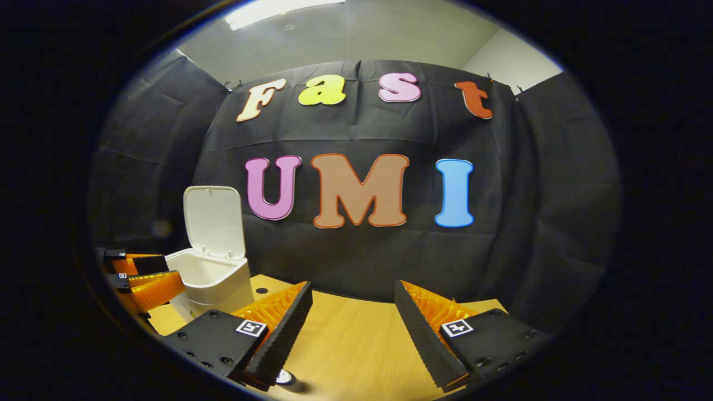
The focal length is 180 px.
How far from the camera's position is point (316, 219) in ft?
1.99

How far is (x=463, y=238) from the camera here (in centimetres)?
53.4

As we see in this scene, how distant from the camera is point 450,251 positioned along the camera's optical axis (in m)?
0.54

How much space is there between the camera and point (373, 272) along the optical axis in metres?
0.60

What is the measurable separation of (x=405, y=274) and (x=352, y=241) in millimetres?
222

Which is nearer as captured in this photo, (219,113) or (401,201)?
(401,201)

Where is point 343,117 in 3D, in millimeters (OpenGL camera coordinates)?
(-33, 439, -611)

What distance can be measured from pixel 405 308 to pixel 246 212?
0.73 m

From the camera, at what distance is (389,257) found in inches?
22.91

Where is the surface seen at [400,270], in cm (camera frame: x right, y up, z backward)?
(16.2, -19.9, -58.0)

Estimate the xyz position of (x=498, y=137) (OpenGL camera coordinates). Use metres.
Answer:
(0.606, 0.379, -0.509)

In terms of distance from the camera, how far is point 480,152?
522mm

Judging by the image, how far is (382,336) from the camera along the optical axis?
1.218 ft

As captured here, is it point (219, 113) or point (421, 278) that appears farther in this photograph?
point (219, 113)

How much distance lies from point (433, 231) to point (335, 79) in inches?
35.21

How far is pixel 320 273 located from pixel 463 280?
0.53 meters

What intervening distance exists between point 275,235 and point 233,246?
354mm

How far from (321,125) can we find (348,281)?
66.8 centimetres

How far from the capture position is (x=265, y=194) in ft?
2.12

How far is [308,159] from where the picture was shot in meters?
0.61

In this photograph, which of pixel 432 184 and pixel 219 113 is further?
pixel 219 113
